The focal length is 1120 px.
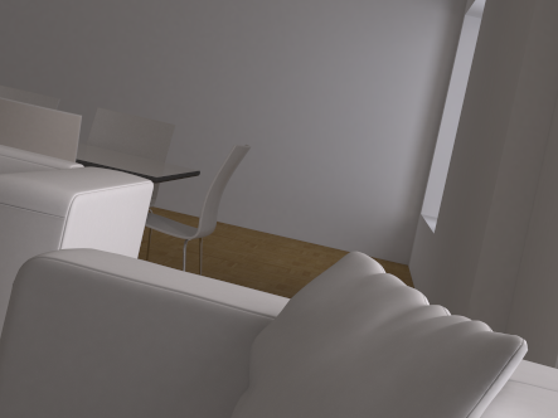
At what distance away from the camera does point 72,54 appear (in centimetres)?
1099

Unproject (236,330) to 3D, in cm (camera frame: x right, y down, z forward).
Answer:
(-5, 15, 142)

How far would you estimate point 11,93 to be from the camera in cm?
661

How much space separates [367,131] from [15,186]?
873cm

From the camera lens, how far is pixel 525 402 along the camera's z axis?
1.19 metres

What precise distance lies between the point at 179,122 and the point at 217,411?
31.6 feet

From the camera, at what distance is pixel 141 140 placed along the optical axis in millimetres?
6525

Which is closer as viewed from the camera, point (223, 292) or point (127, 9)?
point (223, 292)

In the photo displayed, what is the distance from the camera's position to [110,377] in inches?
57.5

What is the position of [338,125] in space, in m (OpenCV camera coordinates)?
(0.58, -0.81, 10.81)

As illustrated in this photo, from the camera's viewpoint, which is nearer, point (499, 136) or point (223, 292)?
point (223, 292)

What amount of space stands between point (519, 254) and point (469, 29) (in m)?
5.77

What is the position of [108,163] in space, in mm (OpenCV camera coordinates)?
(-773, -212, 5118)

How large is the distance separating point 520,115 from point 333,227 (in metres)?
5.94

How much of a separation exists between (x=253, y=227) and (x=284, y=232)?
0.30 m

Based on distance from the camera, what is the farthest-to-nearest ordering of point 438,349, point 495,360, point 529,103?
point 529,103, point 438,349, point 495,360

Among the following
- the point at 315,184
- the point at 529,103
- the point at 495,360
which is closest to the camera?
the point at 495,360

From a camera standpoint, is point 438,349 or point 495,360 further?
point 438,349

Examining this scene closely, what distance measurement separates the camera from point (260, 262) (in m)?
8.58

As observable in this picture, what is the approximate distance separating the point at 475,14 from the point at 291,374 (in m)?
9.40

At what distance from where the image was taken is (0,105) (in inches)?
177

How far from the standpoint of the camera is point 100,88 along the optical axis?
1099cm

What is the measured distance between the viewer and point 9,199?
219 centimetres
